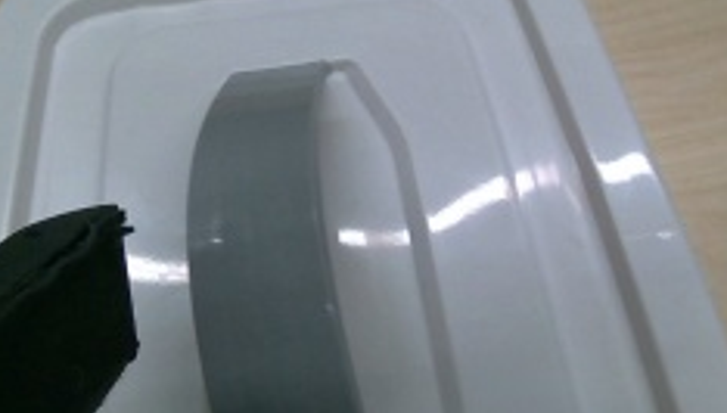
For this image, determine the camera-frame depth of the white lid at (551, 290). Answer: The camera sees the white lid at (551, 290) at a depth of 16.3 cm.
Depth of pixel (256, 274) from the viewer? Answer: Pixel (256, 274) is at a depth of 11.9 cm.
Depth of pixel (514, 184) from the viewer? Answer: Seen from the camera, pixel (514, 184) lies at a depth of 17.3 cm.
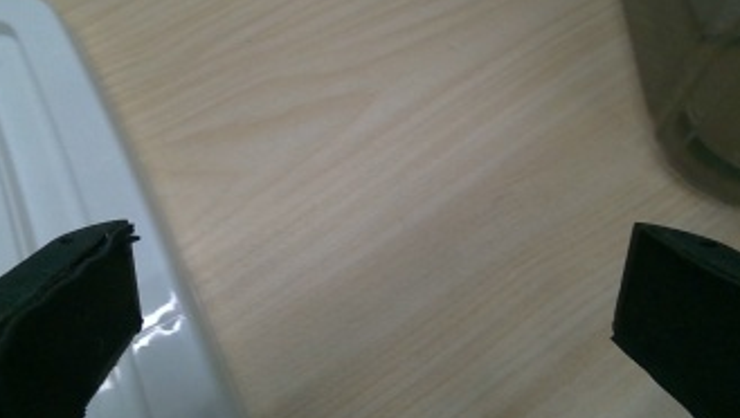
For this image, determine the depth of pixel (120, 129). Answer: The camera sees pixel (120, 129) at a depth of 16.9 cm.
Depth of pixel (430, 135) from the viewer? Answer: Pixel (430, 135) is at a depth of 17.1 cm.
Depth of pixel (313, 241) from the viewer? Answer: Seen from the camera, pixel (313, 241) lies at a depth of 15.0 cm.
